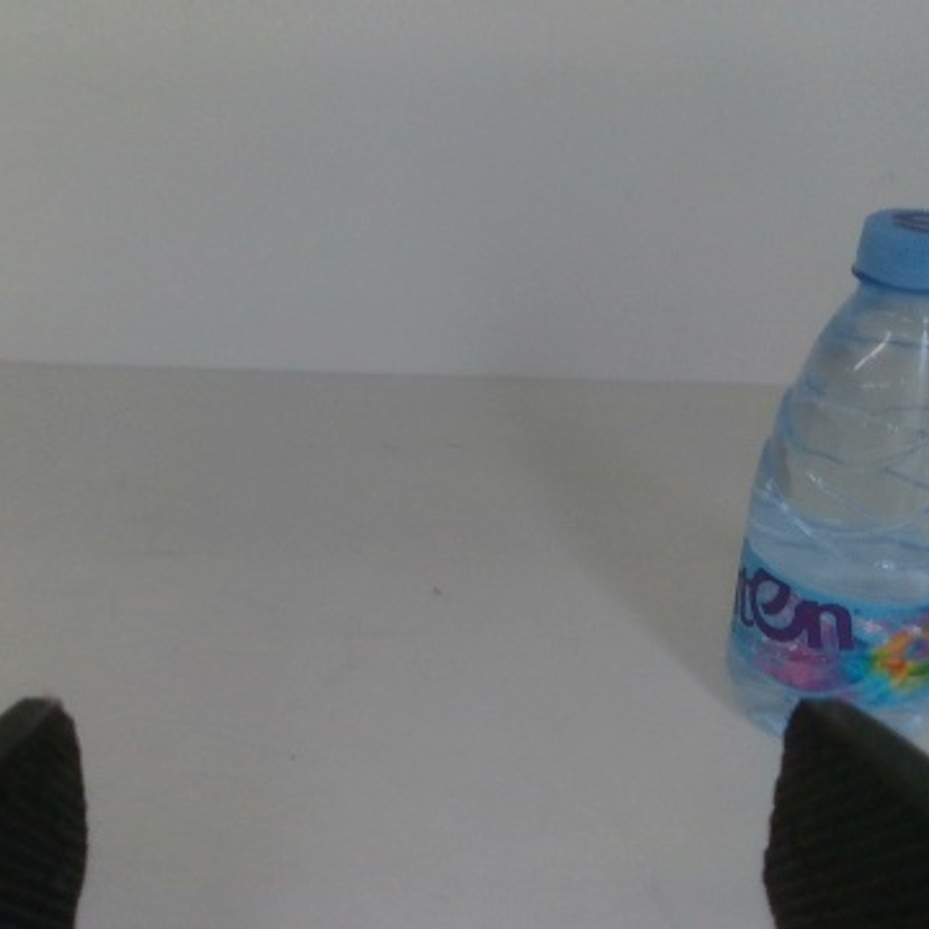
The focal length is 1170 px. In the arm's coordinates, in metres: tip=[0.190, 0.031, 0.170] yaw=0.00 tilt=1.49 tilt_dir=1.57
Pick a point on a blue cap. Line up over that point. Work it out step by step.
Blue cap: pixel (919, 243)
Where the gripper would land: below the picture
Offset right in the picture ≈ 0.136 m
Offset up in the picture ≈ 0.206 m
Picture right, in the arm's axes = (cos(yaw), sin(yaw)) = (cos(0.00), sin(0.00)) = (1.000, 0.000)
Picture up, in the arm's axes = (-sin(yaw), cos(yaw)) = (0.000, 1.000)
Move = offset right × picture right + offset up × picture up = 0.136 × (1.000, 0.000) + 0.206 × (0.000, 1.000) = (0.136, 0.206) m
Goal = tip + move = (0.190, 0.031) + (0.136, 0.206) = (0.326, 0.237) m
Distance to move = √(0.136² + 0.206²) = 0.247 m
Lined up before moving (within 0.02 m)? 0.247 ≥ 0.02, so no
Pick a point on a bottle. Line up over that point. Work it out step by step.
Bottle: pixel (873, 473)
Where the gripper would land: below the picture
Offset right in the picture ≈ 0.133 m
Offset up in the picture ≈ 0.200 m
Picture right, in the arm's axes = (cos(yaw), sin(yaw)) = (cos(0.00), sin(0.00)) = (1.000, 0.000)
Picture up, in the arm's axes = (-sin(yaw), cos(yaw)) = (0.000, 1.000)
Move = offset right × picture right + offset up × picture up = 0.133 × (1.000, 0.000) + 0.200 × (0.000, 1.000) = (0.133, 0.200) m
Goal = tip + move = (0.190, 0.031) + (0.133, 0.200) = (0.323, 0.231) m
Distance to move = √(0.133² + 0.200²) = 0.240 m
Lined up before moving (within 0.02 m)? 0.240 ≥ 0.02, so no
